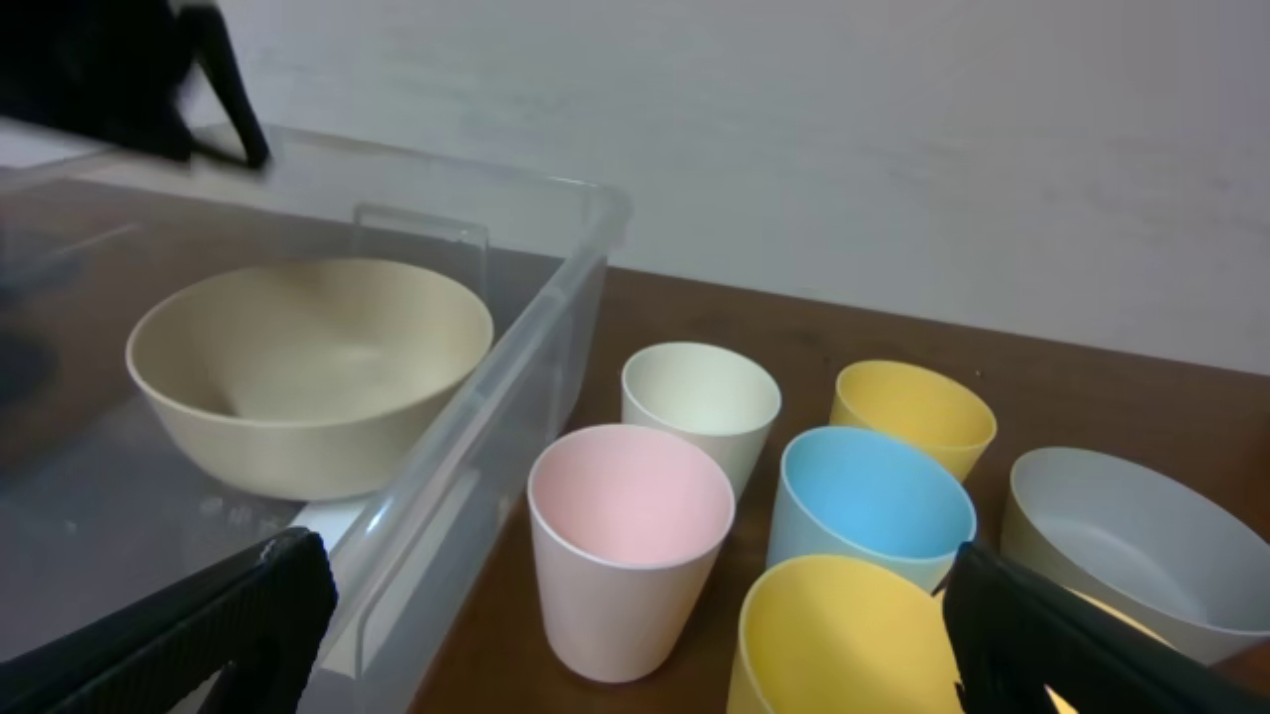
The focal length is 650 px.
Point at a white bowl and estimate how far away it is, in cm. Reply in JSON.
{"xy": [302, 359], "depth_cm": 37.7}
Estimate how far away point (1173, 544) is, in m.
0.347
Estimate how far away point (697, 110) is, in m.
0.551
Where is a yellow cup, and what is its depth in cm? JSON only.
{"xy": [897, 399], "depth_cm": 35.1}
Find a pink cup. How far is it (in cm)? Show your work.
Location: (632, 504)
Edge pixels: (558, 655), (661, 432)
Size in the image = √((661 - 558)² + (655 - 432)²) = 246 px
Actual size ≈ 9.9 cm
Depth = focal length × actual size / size in the image = 650 × 9.9 / 246 = 26.2 cm
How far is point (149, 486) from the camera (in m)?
0.315
